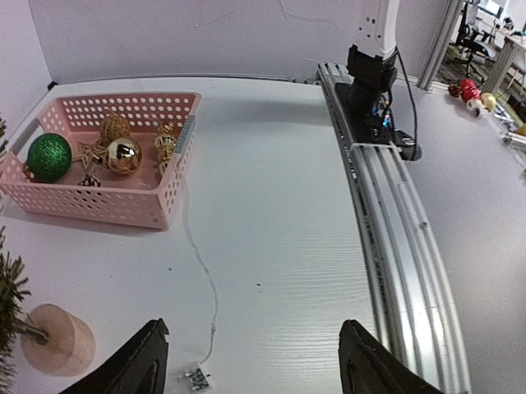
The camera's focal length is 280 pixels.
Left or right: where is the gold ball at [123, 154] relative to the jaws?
left
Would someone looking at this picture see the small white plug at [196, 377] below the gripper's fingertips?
yes
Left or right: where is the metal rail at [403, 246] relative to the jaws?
right
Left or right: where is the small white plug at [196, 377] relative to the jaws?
left
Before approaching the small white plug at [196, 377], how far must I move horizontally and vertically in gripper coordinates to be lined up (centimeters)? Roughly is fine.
left 6 cm, then down 19 cm
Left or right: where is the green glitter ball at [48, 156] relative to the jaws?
left
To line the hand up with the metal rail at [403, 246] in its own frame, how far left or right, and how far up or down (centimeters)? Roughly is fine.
right 20 cm, then down 12 cm
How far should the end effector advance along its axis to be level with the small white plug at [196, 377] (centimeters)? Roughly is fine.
7 cm
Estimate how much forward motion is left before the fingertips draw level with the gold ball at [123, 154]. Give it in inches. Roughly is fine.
12 in
